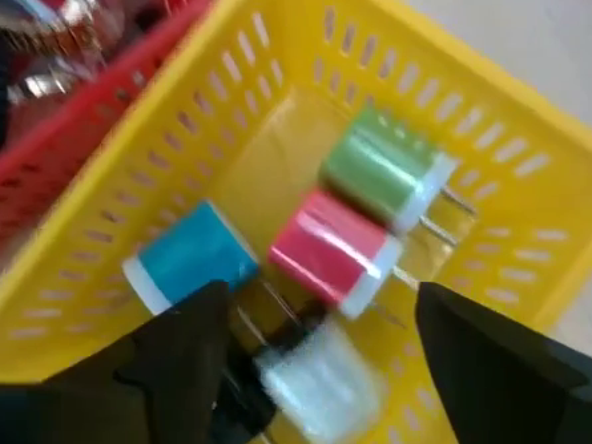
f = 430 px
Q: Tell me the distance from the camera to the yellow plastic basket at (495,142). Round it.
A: 5 inches
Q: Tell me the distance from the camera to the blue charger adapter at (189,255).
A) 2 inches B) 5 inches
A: B
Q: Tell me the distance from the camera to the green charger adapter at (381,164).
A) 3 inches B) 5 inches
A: B
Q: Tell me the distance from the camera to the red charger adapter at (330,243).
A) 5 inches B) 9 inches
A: A
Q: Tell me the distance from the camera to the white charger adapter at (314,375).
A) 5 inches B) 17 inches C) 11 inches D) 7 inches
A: A
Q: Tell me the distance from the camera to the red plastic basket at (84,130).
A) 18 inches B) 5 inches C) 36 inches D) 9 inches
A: B
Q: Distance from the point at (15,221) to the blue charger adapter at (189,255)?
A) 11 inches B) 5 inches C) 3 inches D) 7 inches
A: C
